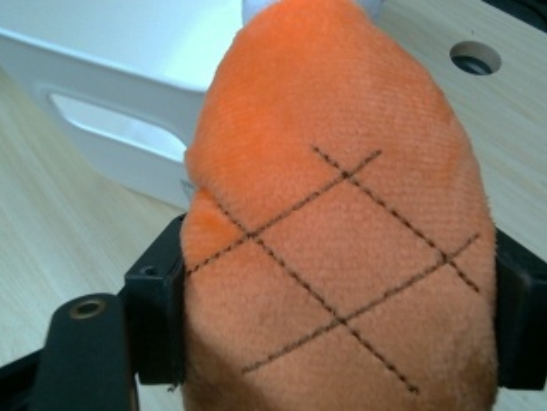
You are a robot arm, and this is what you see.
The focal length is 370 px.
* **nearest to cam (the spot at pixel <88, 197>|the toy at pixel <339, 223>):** toy at pixel <339, 223>
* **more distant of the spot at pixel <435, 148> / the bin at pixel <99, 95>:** bin at pixel <99, 95>
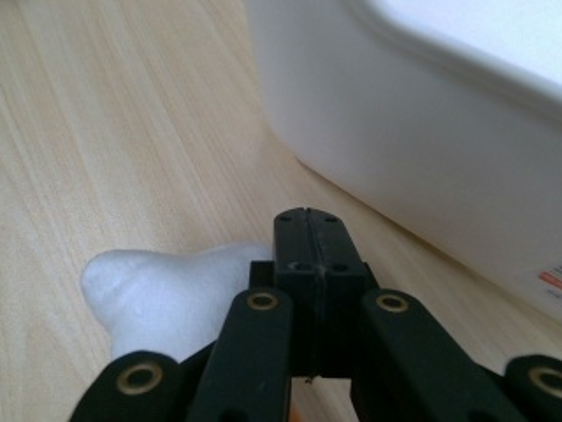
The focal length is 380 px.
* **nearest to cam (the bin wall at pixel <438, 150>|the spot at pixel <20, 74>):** bin wall at pixel <438, 150>
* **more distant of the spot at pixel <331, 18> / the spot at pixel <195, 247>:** spot at pixel <195, 247>
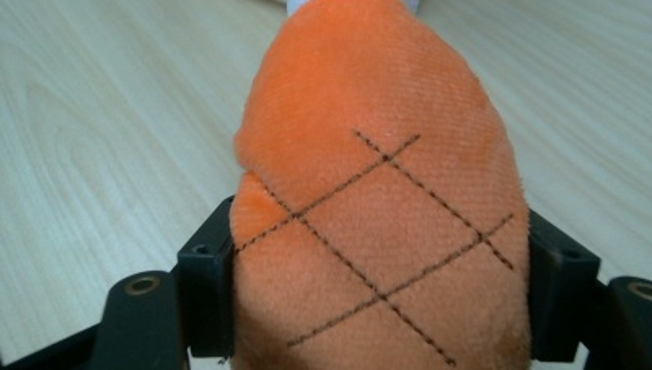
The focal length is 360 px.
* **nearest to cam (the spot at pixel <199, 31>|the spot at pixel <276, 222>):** spot at pixel <276, 222>
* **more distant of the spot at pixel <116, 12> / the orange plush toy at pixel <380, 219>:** spot at pixel <116, 12>
